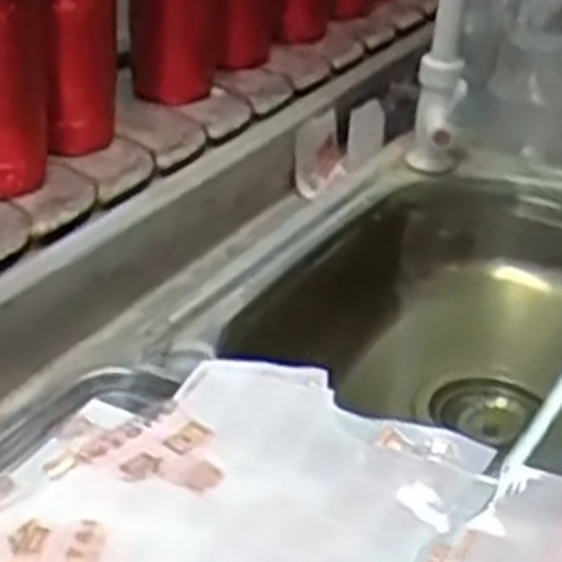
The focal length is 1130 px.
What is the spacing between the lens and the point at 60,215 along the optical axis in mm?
788

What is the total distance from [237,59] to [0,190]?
1.148 feet

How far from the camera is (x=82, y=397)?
633 millimetres

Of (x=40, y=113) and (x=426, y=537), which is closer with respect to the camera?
(x=426, y=537)

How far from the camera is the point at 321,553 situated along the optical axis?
1.755ft

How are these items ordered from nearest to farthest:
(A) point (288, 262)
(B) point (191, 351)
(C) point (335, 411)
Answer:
(C) point (335, 411) < (B) point (191, 351) < (A) point (288, 262)

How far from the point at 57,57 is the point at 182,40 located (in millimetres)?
179

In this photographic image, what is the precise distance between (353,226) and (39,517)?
0.423 m

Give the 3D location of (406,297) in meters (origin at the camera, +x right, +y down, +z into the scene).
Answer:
(0.104, 0.014, 0.958)

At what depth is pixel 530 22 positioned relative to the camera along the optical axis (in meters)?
1.063

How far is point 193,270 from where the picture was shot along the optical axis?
2.886 ft

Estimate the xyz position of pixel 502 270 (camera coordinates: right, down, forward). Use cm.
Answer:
(16.9, -0.8, 88.3)

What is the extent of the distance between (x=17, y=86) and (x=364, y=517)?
1.382 feet

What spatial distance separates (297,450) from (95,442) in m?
0.109

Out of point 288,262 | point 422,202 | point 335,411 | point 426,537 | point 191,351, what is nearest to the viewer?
point 426,537

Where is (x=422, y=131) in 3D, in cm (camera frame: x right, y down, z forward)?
(11.4, -11.9, 93.7)

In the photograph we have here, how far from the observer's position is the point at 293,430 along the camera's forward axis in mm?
599

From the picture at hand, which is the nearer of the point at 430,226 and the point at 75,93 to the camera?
the point at 75,93

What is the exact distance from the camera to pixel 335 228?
2.900 feet

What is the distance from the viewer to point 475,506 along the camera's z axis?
0.545 m

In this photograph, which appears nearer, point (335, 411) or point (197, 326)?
point (335, 411)

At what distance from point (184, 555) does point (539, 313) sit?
424 mm

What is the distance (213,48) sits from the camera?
107.2 cm
